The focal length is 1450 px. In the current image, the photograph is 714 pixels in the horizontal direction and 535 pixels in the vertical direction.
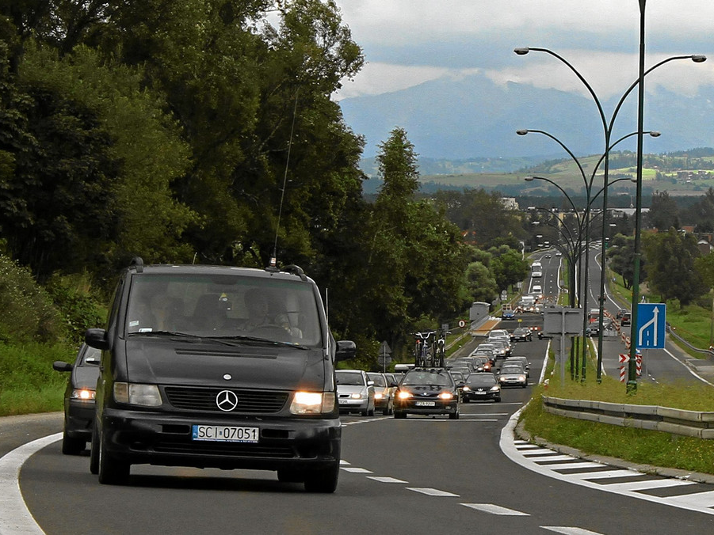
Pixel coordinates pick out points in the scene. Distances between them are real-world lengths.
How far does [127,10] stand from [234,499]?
138ft

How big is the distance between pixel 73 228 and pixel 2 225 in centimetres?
242

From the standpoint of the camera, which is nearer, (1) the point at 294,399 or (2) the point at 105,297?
(1) the point at 294,399

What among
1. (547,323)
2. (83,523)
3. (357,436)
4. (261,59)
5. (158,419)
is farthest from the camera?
(261,59)

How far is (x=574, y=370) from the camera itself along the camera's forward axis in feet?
222

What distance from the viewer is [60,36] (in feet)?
170

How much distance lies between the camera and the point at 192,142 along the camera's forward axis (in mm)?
57853

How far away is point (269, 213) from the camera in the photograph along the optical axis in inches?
2442

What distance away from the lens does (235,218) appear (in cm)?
5872

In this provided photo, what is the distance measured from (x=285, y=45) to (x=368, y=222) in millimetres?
14005

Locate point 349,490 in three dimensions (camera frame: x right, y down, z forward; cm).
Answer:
(-7, 206, 1342)

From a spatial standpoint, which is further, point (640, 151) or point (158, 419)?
point (640, 151)

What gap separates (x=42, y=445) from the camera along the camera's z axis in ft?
60.9

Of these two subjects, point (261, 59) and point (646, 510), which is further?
point (261, 59)

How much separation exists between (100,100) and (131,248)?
649cm

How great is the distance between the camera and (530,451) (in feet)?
77.0

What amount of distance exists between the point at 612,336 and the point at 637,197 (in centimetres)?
2245

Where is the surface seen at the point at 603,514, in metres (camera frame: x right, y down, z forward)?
(2.00, 2.00, 11.72)

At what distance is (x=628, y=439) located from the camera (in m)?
20.8

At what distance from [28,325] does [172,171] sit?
1281 centimetres

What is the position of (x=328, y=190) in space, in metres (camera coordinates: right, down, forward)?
(-1.33, -3.60, 67.81)

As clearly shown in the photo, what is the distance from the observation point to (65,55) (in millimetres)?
48498

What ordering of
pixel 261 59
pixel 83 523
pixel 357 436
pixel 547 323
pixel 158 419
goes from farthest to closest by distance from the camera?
pixel 261 59
pixel 547 323
pixel 357 436
pixel 158 419
pixel 83 523
